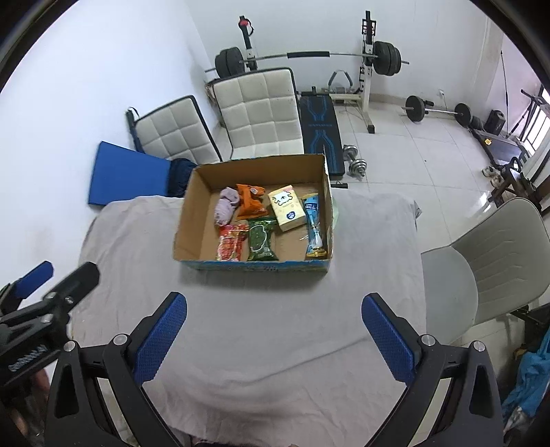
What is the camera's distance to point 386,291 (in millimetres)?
408

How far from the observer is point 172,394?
364 millimetres

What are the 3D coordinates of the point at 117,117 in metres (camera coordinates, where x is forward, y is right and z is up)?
(0.722, -0.777, 0.575)

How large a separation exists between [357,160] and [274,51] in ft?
4.04

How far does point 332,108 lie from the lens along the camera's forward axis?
147.7cm

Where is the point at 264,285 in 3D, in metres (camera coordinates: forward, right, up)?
(0.465, -0.020, -0.116)

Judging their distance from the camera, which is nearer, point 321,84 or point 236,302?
point 236,302

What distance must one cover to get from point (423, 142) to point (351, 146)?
84.8 cm

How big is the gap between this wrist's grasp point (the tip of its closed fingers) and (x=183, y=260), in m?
0.34

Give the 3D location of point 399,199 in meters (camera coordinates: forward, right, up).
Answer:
(0.495, 0.339, 0.091)

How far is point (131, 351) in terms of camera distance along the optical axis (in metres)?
0.06

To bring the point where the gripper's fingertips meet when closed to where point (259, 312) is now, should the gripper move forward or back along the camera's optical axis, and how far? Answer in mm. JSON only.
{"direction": "forward", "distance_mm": 311}

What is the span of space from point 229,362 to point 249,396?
91 mm

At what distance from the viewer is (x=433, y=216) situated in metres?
1.15

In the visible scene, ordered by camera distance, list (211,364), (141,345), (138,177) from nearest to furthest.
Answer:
1. (141,345)
2. (211,364)
3. (138,177)

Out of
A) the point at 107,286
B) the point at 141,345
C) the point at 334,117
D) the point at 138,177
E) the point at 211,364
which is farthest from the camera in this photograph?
the point at 334,117

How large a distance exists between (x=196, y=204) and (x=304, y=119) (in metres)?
1.35

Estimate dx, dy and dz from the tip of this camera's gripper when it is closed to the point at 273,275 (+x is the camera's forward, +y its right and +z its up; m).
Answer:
(0.342, -0.002, -0.059)

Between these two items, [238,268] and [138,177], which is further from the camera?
[138,177]

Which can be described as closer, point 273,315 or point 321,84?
point 273,315

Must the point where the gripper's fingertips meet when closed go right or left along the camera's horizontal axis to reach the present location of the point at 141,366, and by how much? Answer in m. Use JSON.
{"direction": "left", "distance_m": 0.055}

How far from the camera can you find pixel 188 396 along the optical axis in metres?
0.36

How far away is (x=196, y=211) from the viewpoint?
20.34 inches

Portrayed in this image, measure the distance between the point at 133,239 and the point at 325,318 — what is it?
611 mm

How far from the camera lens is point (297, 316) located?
42.3 centimetres

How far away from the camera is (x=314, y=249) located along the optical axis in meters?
0.44

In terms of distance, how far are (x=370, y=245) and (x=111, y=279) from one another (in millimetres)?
768
